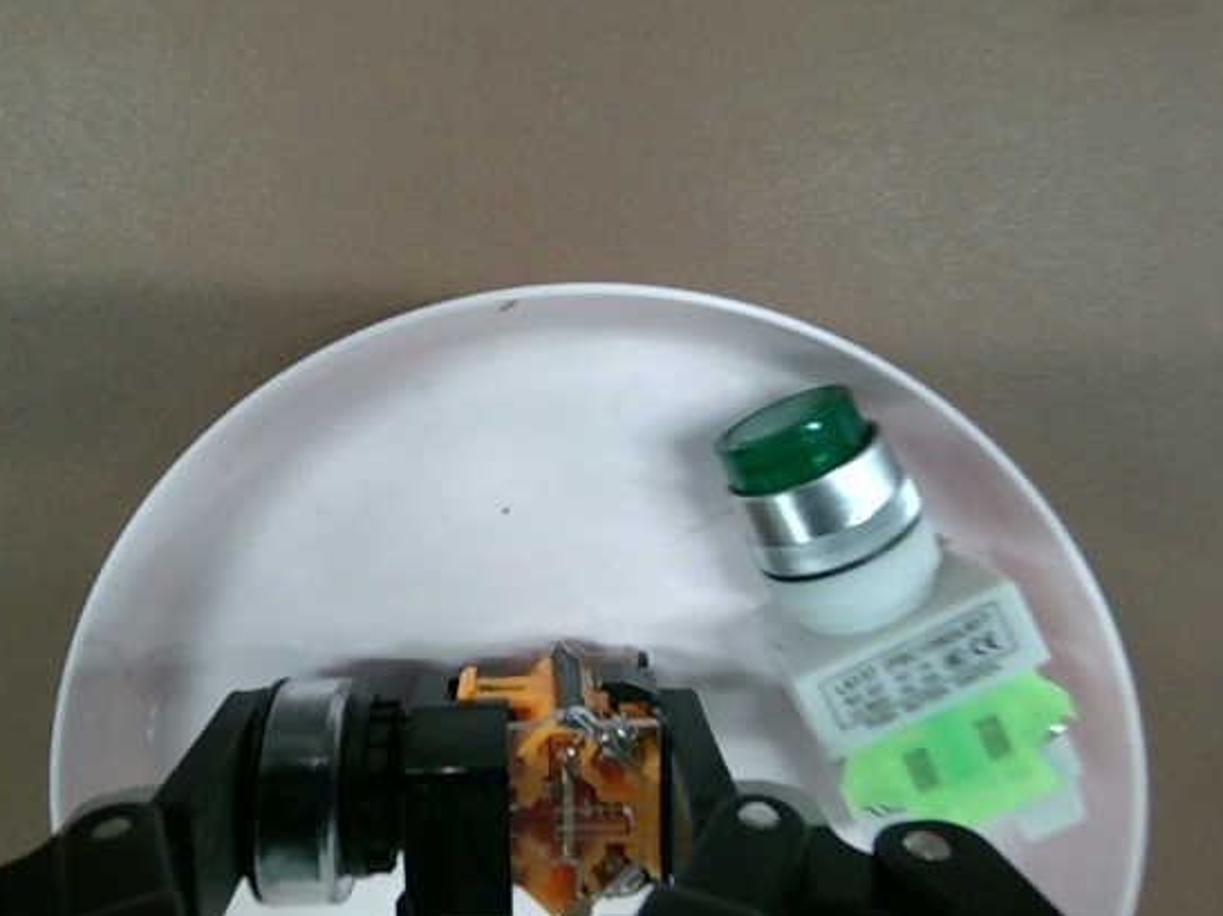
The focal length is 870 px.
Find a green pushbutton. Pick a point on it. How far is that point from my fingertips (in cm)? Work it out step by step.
Where the fingertips would meet: pixel (465, 727), depth ≈ 16.4 cm
Green pushbutton: pixel (805, 435), depth ≈ 13.1 cm
Ahead = object depth − fingertip depth = 13.1 − 16.4 = -3.3 cm
Right of the fingertips ≈ 5.3 cm
Down from the fingertips ≈ -5.7 cm
Total distance = √(ahead² + right² + down²) = √((-3.3)² + 5.3² + (-5.7)²) = 8.5 cm
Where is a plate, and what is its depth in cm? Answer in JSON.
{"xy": [475, 480], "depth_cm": 15.6}
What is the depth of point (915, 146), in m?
0.148
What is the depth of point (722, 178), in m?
0.150
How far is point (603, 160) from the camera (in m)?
0.150
